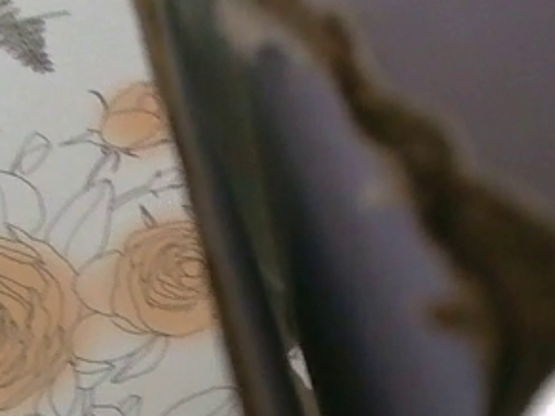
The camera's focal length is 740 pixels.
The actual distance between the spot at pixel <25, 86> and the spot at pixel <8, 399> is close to 2.9 inches.
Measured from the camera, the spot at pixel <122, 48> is 7.3 inches away.
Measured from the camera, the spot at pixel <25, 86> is 7.2 inches away.
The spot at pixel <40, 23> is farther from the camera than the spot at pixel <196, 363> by 1.4 inches.
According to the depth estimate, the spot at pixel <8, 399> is 6.0 inches from the camera.
